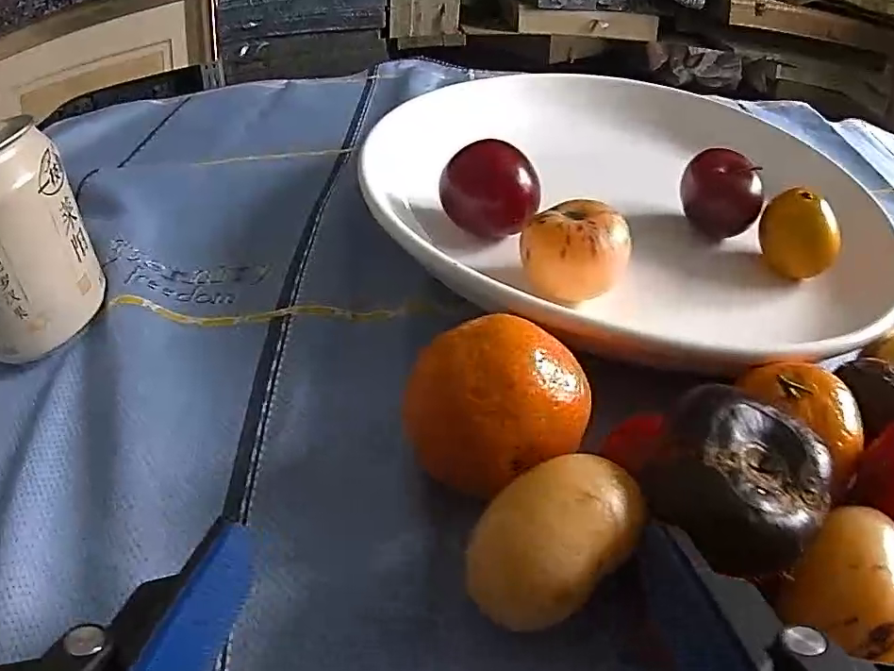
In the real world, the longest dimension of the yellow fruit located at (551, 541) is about 0.042 m.
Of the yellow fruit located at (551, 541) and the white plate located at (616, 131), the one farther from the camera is the white plate.
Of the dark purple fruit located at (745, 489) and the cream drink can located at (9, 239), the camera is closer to the dark purple fruit.
